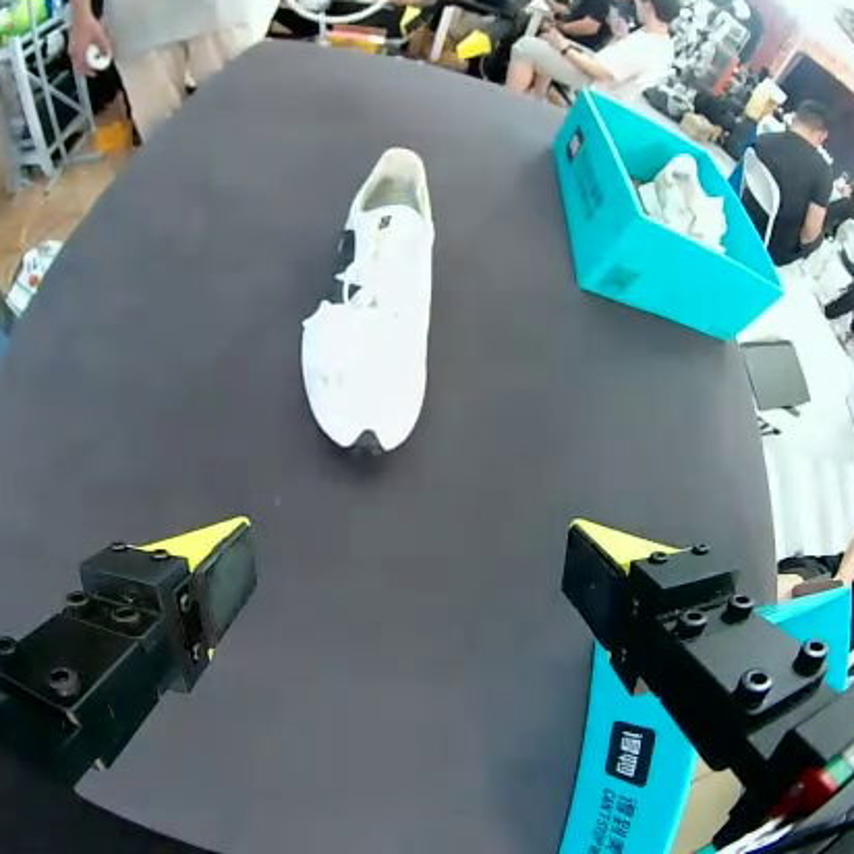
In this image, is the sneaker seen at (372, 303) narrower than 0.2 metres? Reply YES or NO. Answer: YES
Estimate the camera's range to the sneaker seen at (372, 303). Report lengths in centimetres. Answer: 34.9 centimetres
